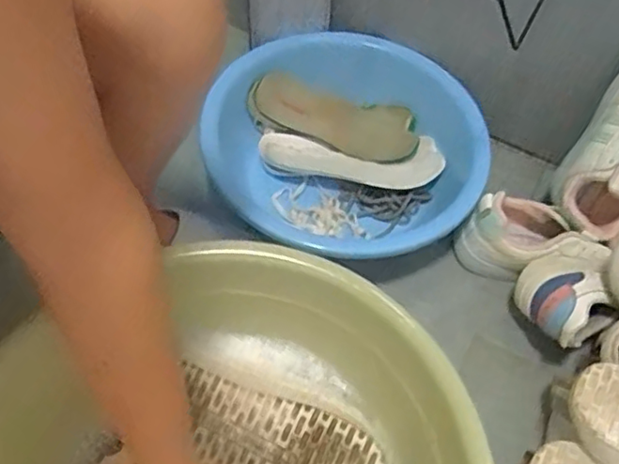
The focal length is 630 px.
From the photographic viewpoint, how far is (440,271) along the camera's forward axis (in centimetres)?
75.6

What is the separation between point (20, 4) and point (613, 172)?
583mm

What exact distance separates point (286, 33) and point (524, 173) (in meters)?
0.369

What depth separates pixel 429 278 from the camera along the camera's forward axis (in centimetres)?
76.3

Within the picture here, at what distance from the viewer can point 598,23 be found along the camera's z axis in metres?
0.758

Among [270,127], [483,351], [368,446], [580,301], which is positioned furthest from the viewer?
[270,127]

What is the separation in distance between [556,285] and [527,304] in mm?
45

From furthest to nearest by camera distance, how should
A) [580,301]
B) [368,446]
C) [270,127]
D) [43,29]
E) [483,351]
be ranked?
[270,127] → [483,351] → [580,301] → [368,446] → [43,29]

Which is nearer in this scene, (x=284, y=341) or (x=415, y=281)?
(x=284, y=341)

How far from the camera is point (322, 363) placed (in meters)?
0.630

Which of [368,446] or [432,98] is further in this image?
[432,98]

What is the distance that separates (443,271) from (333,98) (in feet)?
0.911

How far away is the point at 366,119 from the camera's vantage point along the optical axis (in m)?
0.839

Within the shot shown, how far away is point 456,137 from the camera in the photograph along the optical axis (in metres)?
0.784

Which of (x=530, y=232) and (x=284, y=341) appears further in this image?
(x=530, y=232)

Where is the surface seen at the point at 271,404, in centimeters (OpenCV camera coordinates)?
(-3.4, 15.6, 58.0)

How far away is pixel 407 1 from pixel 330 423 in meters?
0.699

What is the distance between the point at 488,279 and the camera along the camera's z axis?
2.422 ft

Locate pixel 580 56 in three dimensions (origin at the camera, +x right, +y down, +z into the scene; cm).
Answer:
(36.7, -23.8, 84.4)

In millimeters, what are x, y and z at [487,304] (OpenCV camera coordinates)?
(208, 84, 736)

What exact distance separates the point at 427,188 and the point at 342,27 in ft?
0.781

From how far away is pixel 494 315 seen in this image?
0.734 metres

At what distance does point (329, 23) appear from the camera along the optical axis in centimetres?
80.3
